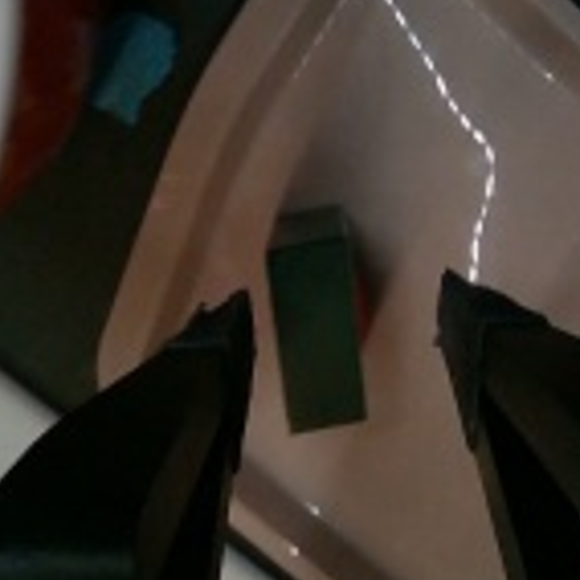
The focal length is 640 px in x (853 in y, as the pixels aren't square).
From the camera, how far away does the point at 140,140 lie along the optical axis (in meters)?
0.204

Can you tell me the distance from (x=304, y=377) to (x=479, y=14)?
9.9 cm

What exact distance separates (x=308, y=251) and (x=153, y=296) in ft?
0.193

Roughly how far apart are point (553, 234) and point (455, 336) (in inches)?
3.55

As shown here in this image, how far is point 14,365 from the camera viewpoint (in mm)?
219

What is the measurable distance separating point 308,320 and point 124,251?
70 millimetres

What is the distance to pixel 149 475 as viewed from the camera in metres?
0.082

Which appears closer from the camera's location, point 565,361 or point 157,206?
point 565,361

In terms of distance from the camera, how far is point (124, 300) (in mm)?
208

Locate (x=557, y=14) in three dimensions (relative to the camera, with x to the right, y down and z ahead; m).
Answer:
(0.081, -0.063, 0.188)

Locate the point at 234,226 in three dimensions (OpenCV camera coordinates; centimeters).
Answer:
(-1.8, -1.5, 20.6)

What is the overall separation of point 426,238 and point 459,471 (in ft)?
0.201

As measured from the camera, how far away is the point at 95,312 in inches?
8.46

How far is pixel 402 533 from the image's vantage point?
0.732 feet

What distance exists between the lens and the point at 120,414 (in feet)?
0.311

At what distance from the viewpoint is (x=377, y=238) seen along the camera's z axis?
0.673 feet

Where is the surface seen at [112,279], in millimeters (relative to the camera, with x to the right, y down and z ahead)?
(-58, -3, 213)

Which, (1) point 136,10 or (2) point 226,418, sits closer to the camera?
(2) point 226,418

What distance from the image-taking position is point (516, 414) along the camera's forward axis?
0.104 m
